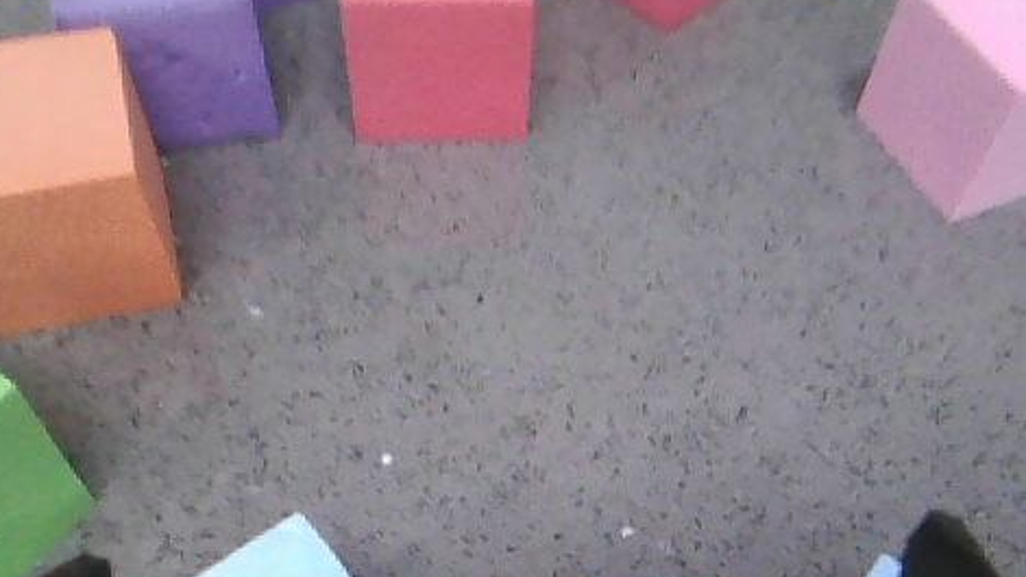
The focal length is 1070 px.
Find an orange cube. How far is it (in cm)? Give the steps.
Pixel: (31, 199)
Edge pixels: (8, 39), (49, 328)
Apparent size = sqrt((49 - 8)^2 + (328 - 39)^2) = 292 px
True size: about 8.2 cm
Depth = focal length * true size / apparent size = 1070 * 8.2 / 292 = 30.0 cm
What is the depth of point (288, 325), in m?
0.332
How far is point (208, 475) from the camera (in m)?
0.302
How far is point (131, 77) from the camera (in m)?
0.332
